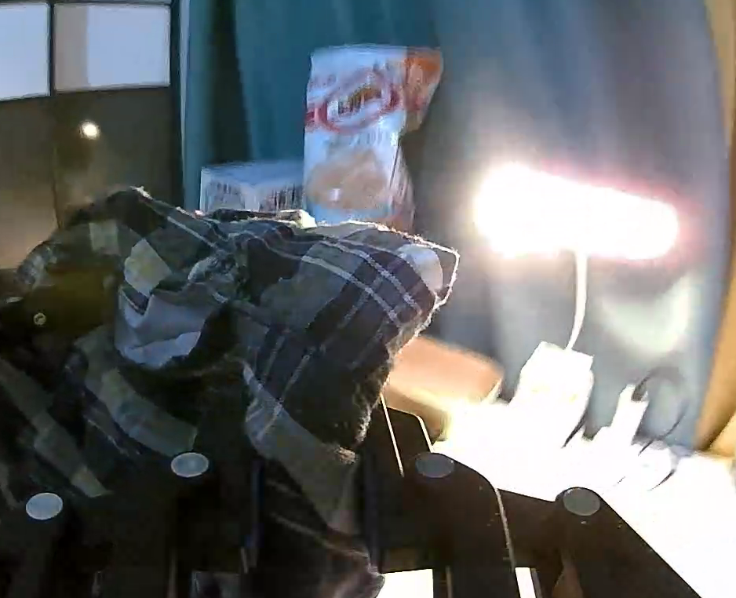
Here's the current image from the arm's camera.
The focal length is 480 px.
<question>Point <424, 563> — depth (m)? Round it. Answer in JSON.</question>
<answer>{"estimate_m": 0.07}</answer>
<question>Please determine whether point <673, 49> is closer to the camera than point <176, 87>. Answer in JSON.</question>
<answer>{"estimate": true}</answer>
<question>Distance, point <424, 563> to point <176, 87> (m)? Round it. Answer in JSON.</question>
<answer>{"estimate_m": 0.72}</answer>
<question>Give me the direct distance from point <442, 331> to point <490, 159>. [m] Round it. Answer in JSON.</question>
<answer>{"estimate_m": 0.26}</answer>
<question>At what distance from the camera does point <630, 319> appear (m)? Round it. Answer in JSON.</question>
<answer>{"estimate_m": 0.45}</answer>
